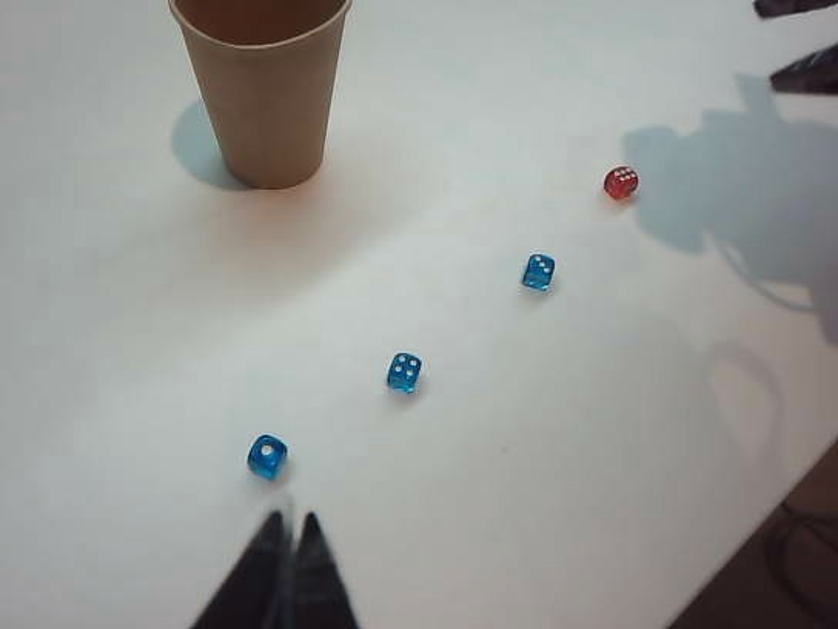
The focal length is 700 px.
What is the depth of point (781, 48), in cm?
43.7
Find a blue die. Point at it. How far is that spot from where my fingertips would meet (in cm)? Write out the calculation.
Where the fingertips would meet: at (289, 541), depth: about 9.5 cm
Blue die: at (264, 457), depth: about 25.6 cm
Forward = object depth - fingertip depth = 25.6 - 9.5 = 16.1 cm
Right of the fingertips: about -2.5 cm
Down from the fingertips: about 3.4 cm
Straight-line distance = sqrt(forward^2 + right^2 + down^2) = sqrt(16.1^2 + (-2.5)^2 + 3.4^2) = 16.6 cm
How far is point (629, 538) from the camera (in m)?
0.26
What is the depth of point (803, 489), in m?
0.27
